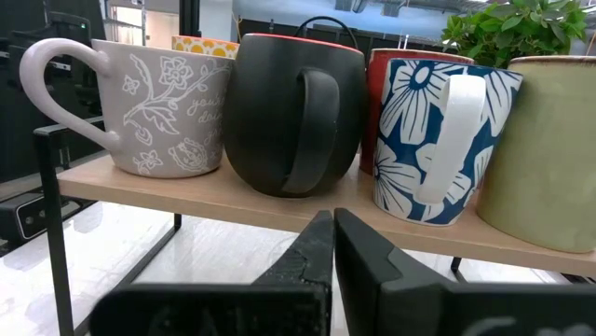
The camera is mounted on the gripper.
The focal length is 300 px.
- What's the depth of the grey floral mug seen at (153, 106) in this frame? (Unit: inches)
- 7.5 in
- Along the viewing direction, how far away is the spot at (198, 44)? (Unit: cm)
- 27.2 cm
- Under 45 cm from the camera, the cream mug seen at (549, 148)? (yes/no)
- Yes
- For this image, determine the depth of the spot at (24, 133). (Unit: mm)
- 2333 mm
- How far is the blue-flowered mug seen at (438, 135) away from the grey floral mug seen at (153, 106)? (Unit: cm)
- 17.7 cm
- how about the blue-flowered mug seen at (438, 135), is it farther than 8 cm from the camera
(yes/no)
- Yes
